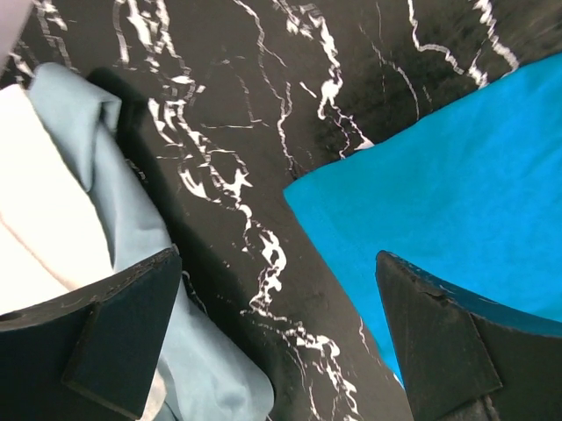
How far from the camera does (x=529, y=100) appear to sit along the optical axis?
0.462 feet

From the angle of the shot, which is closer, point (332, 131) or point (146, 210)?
point (332, 131)

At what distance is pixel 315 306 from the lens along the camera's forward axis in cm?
22.4

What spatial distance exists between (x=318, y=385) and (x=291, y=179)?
0.15 m

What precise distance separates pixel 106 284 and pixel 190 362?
0.601 ft

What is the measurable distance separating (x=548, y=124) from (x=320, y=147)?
10.3cm

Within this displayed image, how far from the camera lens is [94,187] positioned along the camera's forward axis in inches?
11.25

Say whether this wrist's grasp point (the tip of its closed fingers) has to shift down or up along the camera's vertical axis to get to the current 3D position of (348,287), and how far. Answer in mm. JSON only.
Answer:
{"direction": "down", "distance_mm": 25}

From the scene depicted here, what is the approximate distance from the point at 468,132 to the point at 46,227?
1.004 ft

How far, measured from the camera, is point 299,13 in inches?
6.90

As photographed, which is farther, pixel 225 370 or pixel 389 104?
pixel 225 370

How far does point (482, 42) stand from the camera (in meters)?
0.14

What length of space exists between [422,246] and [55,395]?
0.539 ft

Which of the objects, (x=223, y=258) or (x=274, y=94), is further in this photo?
(x=223, y=258)

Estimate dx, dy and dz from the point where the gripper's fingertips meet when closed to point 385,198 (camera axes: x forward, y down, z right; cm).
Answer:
(3.2, -2.7, 5.6)

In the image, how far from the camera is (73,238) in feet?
0.94

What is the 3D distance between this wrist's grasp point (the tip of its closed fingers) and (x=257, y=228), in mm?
80

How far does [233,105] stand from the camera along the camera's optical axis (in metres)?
0.21

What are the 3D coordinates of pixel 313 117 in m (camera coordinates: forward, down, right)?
(0.188, -0.053, 0.017)

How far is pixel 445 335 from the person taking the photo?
0.09 metres

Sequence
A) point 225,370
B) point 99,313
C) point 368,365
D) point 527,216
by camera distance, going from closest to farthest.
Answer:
point 99,313 < point 527,216 < point 368,365 < point 225,370

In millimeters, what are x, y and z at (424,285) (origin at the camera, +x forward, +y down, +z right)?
(103, 22, 43)

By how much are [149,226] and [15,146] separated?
12.0 cm

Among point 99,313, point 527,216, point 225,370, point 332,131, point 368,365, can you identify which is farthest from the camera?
point 225,370

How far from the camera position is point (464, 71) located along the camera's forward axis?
0.490 feet

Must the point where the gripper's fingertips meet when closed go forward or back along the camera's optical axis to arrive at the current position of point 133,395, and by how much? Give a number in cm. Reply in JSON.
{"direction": "back", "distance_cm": 4.6}

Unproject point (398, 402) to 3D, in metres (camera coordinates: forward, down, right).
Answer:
(0.215, 0.120, 0.074)
